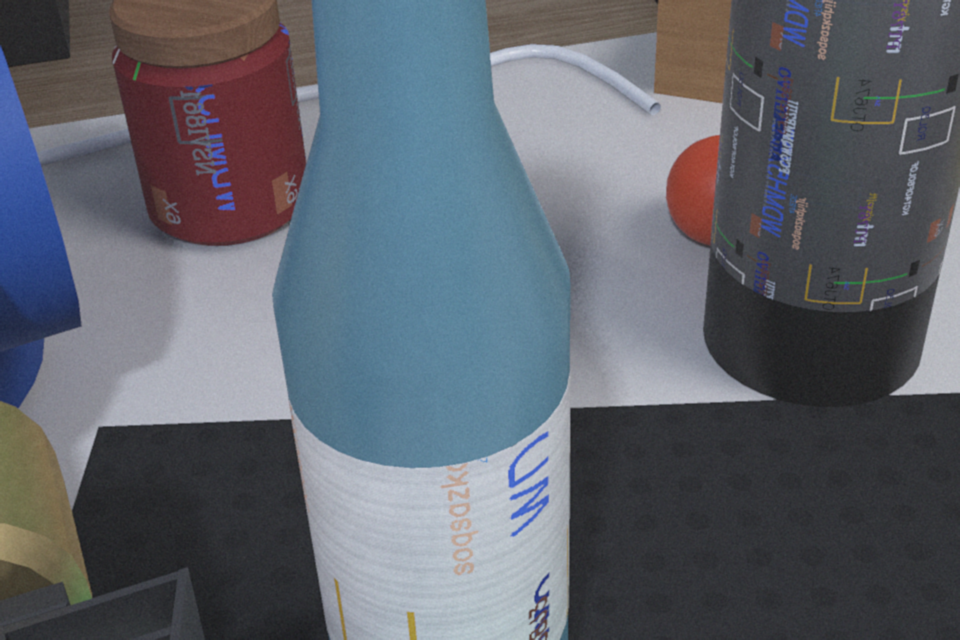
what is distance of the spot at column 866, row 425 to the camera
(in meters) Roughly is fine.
0.42m

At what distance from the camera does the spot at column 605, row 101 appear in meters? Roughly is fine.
0.60m

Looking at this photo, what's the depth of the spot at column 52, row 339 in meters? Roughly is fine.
0.48m

